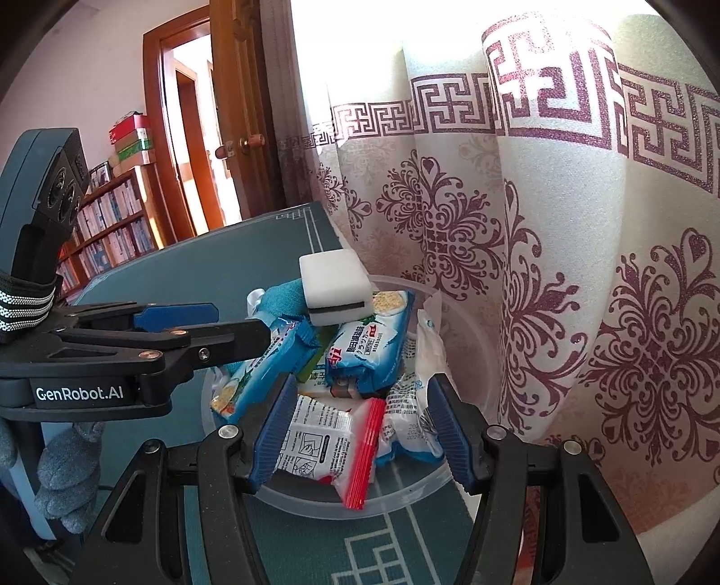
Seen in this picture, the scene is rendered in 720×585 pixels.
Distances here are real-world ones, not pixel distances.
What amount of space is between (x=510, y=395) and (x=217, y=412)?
0.167 meters

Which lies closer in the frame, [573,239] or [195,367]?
[573,239]

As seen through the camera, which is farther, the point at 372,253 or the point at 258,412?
the point at 372,253

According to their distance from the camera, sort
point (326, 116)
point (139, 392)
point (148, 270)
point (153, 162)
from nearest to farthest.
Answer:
point (139, 392), point (326, 116), point (148, 270), point (153, 162)

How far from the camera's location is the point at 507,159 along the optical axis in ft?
0.306

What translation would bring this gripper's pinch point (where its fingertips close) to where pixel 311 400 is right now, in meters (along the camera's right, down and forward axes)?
(-0.028, 0.016, 0.015)

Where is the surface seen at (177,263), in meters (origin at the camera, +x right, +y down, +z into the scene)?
(-0.397, -0.090, 0.501)

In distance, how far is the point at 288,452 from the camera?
0.403ft

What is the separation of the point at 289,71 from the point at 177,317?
114.8 centimetres

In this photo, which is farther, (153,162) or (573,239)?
(153,162)

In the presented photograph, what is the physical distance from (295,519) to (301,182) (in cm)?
114.2

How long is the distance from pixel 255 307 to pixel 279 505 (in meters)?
0.155

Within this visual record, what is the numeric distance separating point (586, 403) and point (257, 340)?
21.8 centimetres

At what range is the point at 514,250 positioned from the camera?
0.110 m

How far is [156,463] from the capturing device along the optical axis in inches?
2.09

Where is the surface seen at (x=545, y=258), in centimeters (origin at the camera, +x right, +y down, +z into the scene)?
(6.9, -1.7, 8.6)

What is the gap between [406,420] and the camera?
0.483 feet

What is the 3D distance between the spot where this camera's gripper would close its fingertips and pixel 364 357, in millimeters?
34

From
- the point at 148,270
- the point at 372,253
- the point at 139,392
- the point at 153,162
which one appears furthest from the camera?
the point at 153,162

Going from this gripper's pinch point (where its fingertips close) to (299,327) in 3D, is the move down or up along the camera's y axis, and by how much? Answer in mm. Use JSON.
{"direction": "up", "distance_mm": 23}

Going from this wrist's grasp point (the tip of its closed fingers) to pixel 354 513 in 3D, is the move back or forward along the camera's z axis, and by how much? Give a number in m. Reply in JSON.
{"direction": "back", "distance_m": 0.019}

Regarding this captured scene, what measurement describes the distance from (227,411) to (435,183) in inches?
8.66

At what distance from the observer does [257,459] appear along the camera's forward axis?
6.7 cm

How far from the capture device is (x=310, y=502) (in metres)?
0.114

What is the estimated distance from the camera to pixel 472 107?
0.151 metres

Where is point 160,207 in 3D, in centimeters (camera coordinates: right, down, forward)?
(-121.3, -59.1, 128.1)

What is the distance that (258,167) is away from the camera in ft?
2.979
